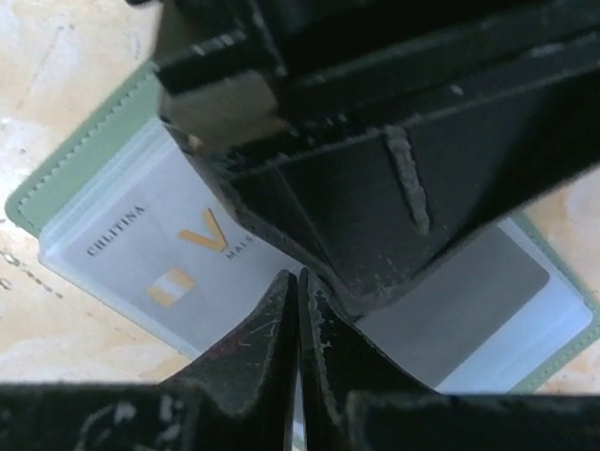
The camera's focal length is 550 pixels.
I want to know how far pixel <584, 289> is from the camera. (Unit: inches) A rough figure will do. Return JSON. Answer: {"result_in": 7}
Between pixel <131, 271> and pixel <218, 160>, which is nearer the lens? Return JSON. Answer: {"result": "pixel <218, 160>"}
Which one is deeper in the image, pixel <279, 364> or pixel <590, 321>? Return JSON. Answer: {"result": "pixel <590, 321>"}
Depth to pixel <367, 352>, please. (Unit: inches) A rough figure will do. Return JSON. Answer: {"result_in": 3}
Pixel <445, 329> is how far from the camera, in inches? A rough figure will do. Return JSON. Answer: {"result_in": 7}
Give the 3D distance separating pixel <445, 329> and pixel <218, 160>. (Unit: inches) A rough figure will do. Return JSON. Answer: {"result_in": 5}
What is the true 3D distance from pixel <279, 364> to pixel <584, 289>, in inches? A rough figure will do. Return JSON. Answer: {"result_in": 5}
